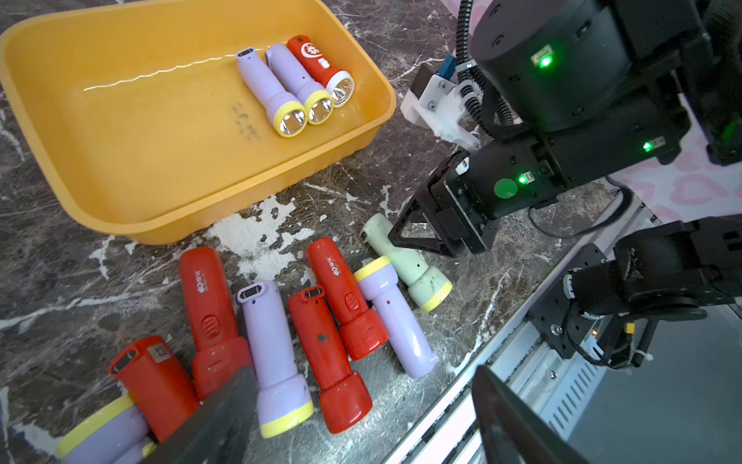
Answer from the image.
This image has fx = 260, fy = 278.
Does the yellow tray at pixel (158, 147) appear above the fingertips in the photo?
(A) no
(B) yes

B

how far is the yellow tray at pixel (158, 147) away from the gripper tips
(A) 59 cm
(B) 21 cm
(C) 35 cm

C

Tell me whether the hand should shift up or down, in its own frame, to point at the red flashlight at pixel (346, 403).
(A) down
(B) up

A

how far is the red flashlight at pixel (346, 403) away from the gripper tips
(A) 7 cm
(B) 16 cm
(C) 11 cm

B

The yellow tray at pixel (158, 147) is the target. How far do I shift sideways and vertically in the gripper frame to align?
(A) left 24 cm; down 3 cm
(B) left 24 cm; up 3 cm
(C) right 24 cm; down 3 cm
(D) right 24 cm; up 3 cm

B

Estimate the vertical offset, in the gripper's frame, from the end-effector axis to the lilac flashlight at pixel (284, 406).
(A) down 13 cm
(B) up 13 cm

A

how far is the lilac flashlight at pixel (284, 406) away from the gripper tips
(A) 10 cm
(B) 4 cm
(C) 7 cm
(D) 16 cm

D

